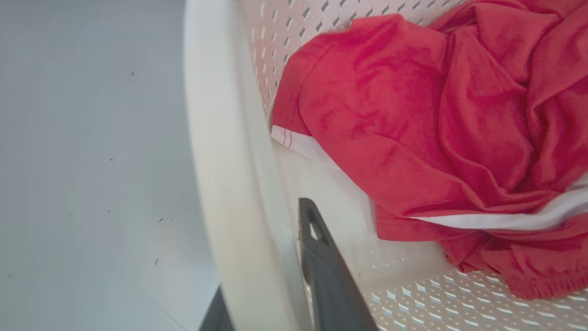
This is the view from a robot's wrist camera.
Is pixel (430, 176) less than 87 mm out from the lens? Nope.
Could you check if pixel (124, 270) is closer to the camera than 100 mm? Nope.
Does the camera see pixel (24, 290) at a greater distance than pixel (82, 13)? Nope.
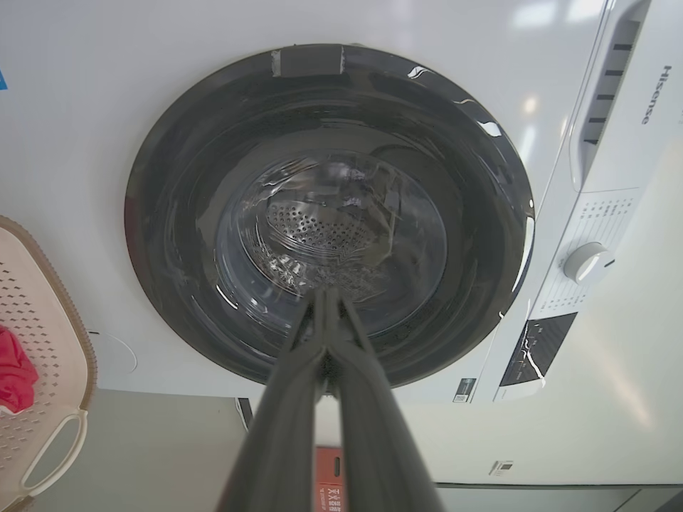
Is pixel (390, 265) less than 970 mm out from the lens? Yep.
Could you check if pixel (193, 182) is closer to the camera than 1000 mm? Yep.
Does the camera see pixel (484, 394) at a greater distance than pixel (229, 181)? Yep.
